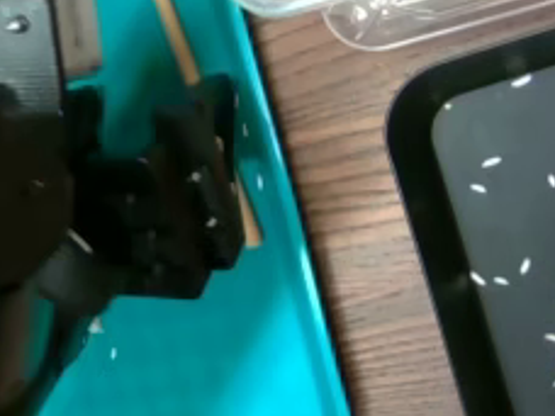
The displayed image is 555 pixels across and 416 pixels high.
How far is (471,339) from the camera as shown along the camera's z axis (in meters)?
0.337

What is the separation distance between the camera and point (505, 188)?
332mm

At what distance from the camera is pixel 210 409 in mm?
376

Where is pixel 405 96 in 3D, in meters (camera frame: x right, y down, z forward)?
(0.048, -0.044, 0.334)

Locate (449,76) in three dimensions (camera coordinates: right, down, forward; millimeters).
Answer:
(64, -51, 332)

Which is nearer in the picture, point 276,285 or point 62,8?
point 62,8

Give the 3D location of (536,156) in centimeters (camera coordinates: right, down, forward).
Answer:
(9.3, -1.9, 32.8)

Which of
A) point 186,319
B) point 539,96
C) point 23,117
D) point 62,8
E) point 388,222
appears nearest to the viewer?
point 23,117

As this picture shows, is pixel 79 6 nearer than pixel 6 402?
No

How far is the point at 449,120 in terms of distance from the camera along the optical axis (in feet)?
1.099

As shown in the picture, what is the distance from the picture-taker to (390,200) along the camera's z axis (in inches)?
13.66

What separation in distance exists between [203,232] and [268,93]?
3.57 inches

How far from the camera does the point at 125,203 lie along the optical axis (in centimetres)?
27.3

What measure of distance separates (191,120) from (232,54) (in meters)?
0.086

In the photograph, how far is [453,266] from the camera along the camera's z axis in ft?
1.109

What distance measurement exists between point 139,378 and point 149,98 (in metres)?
0.137

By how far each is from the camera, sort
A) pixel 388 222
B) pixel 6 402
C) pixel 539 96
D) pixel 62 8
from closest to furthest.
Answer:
pixel 6 402 < pixel 62 8 < pixel 539 96 < pixel 388 222

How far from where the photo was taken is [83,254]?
0.254 m

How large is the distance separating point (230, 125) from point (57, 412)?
0.184 meters

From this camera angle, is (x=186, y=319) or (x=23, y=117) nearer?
(x=23, y=117)

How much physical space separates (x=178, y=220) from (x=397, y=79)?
11.8 centimetres

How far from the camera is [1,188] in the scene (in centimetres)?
17.4

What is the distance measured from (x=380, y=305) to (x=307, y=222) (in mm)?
45
